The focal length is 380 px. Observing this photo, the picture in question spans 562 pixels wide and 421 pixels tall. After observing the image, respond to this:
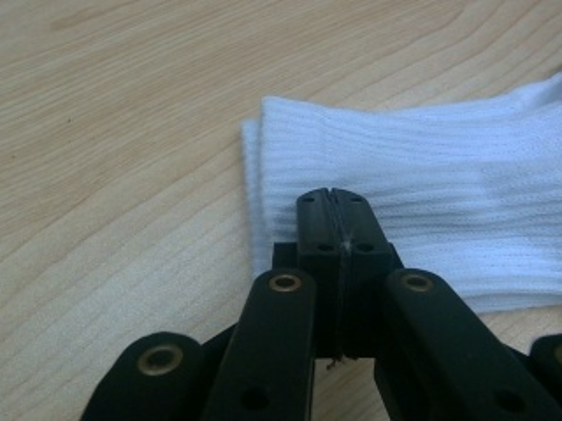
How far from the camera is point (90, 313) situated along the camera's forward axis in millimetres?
118

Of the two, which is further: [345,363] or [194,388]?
[345,363]

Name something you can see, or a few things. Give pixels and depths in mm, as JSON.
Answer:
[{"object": "ribbed cuff", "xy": [413, 185], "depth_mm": 101}]

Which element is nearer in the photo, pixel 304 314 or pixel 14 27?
pixel 304 314

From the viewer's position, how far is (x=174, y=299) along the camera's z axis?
0.117 meters

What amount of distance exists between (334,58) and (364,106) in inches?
1.04

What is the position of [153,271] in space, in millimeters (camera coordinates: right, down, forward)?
(-40, 19, 121)

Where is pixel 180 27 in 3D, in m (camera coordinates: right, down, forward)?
(-0.044, -0.080, 0.167)

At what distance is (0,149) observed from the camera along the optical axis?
5.85 inches

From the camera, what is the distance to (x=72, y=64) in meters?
0.164

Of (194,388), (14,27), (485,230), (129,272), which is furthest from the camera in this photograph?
(14,27)

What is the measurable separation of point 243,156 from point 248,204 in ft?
0.071

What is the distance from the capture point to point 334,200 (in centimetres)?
9.8

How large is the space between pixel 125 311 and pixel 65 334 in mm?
19

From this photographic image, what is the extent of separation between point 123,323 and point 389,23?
0.151 meters

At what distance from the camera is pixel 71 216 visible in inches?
5.23

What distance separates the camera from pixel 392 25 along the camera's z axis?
0.511ft

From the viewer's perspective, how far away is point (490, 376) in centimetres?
5.0
